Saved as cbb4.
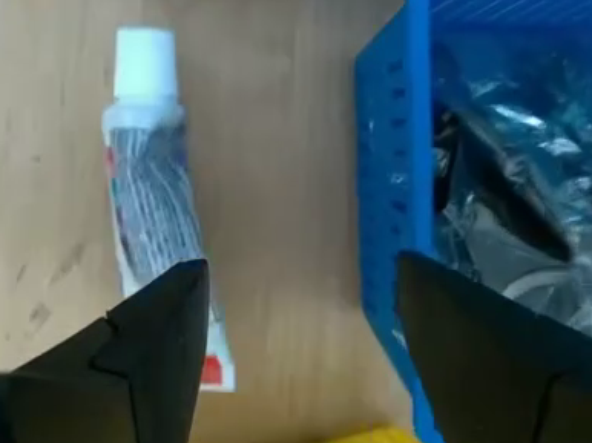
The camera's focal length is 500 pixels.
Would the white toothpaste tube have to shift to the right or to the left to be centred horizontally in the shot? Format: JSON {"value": "right"}
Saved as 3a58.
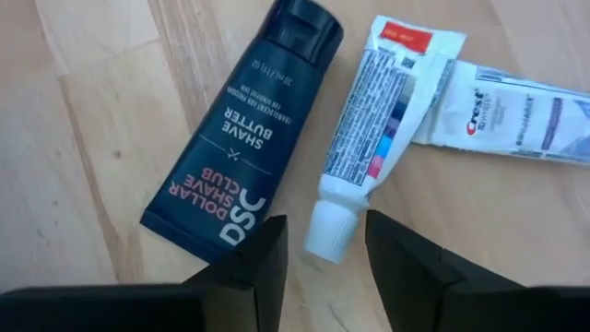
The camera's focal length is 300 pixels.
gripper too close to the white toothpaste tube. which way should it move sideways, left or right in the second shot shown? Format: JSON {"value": "left"}
